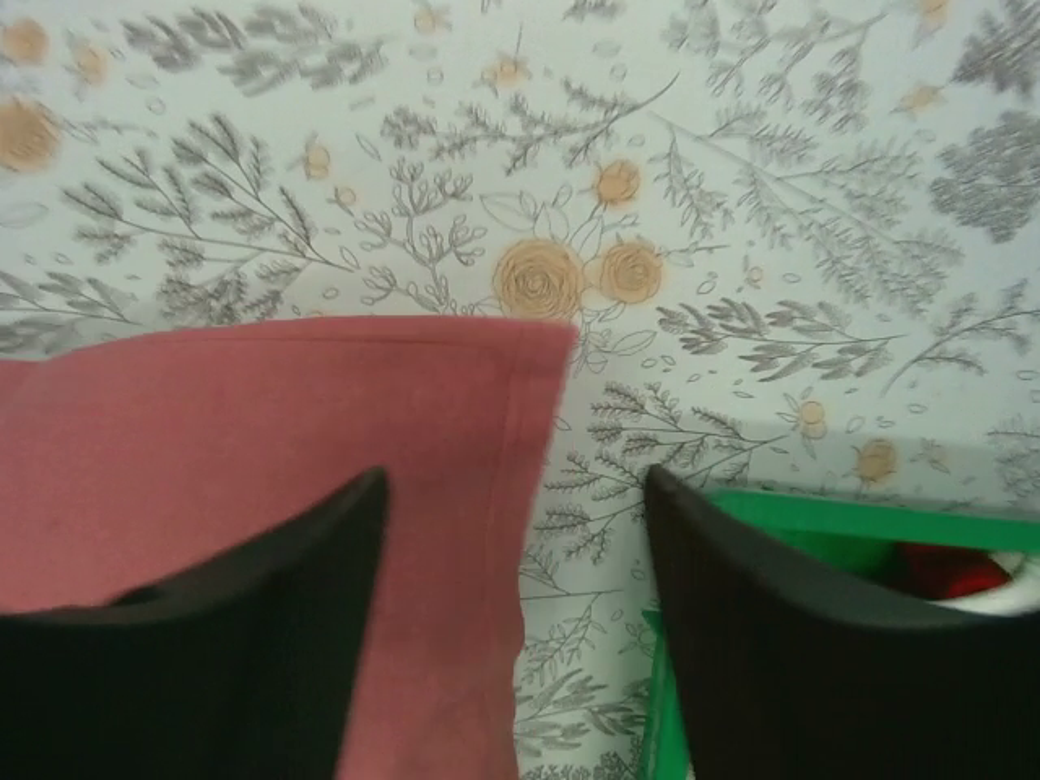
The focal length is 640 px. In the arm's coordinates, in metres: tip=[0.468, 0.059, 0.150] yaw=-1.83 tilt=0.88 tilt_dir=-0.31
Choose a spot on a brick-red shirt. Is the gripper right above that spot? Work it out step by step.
Brick-red shirt: at (246, 441)
Spot straight below the gripper: (499, 443)
Error right in the picture: about -0.105 m
Error up in the picture: about 0.001 m
Picture right, in the arm's axes = (cos(yaw), sin(yaw)) = (cos(-1.83), sin(-1.83)) = (-0.256, -0.967)
Picture up, in the arm's axes = (-sin(yaw), cos(yaw)) = (0.967, -0.256)
Move = error right * picture right + error up * picture up = -0.105 * (-0.256, -0.967) + 0.001 * (0.967, -0.256) = (0.028, 0.101) m
Goal = tip + move = (0.468, 0.059) + (0.028, 0.101) = (0.496, 0.160) m
Distance to move = sqrt(0.028^2 + 0.101^2) = 0.105 m
Lined up (within 0.02 m)? 0.105 >= 0.02, so no
